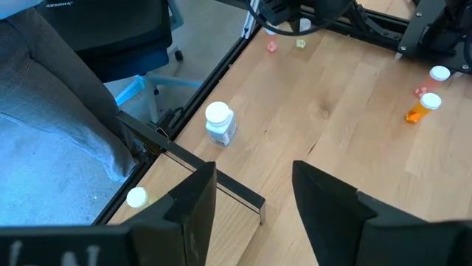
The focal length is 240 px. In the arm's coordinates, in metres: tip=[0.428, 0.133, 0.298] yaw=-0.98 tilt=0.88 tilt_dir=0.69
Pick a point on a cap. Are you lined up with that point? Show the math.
Cap: pixel (136, 196)
Where the gripper would land if lowered vertically: (264, 238)
Offset right in the picture ≈ -0.163 m
Offset up in the picture ≈ 0.041 m
Picture right, in the arm's axes = (cos(yaw), sin(yaw)) = (cos(-0.98), sin(-0.98)) = (0.557, -0.830)
Picture up, in the arm's axes = (-sin(yaw), cos(yaw)) = (0.830, 0.557)
Move = offset right × picture right + offset up × picture up = -0.163 × (0.557, -0.830) + 0.041 × (0.830, 0.557) = (-0.057, 0.158) m
New position = tip + move = (0.428, 0.133) + (-0.057, 0.158) = (0.371, 0.291) m
Distance to move = √((-0.057)² + 0.158²) = 0.168 m
Lined up (within 0.02 m)? 0.168 ≥ 0.02, so no
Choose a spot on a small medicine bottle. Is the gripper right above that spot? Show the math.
Small medicine bottle: pixel (220, 126)
Where the gripper would land if lowered vertically: (264, 238)
Offset right in the picture ≈ -0.062 m
Offset up in the picture ≈ 0.161 m
Picture right, in the arm's axes = (cos(yaw), sin(yaw)) = (cos(-0.98), sin(-0.98)) = (0.557, -0.830)
Picture up, in the arm's axes = (-sin(yaw), cos(yaw)) = (0.830, 0.557)
Move = offset right × picture right + offset up × picture up = -0.062 × (0.557, -0.830) + 0.161 × (0.830, 0.557) = (0.099, 0.141) m
New position = tip + move = (0.428, 0.133) + (0.099, 0.141) = (0.527, 0.274) m
Distance to move = √(0.099² + 0.141²) = 0.172 m
Lined up (within 0.02 m)? 0.172 ≥ 0.02, so no
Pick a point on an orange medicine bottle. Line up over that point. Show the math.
Orange medicine bottle: pixel (430, 100)
Where the gripper would land if lowered vertically: (264, 238)
Offset right in the picture ≈ 0.273 m
Offset up in the picture ≈ 0.189 m
Picture right, in the arm's axes = (cos(yaw), sin(yaw)) = (cos(-0.98), sin(-0.98)) = (0.557, -0.830)
Picture up, in the arm's axes = (-sin(yaw), cos(yaw)) = (0.830, 0.557)
Move = offset right × picture right + offset up × picture up = 0.273 × (0.557, -0.830) + 0.189 × (0.830, 0.557) = (0.309, -0.121) m
New position = tip + move = (0.428, 0.133) + (0.309, -0.121) = (0.737, 0.012) m
Distance to move = √(0.309² + (-0.121)²) = 0.332 m
Already lined up (within 0.02 m)? 0.332 ≥ 0.02, so no
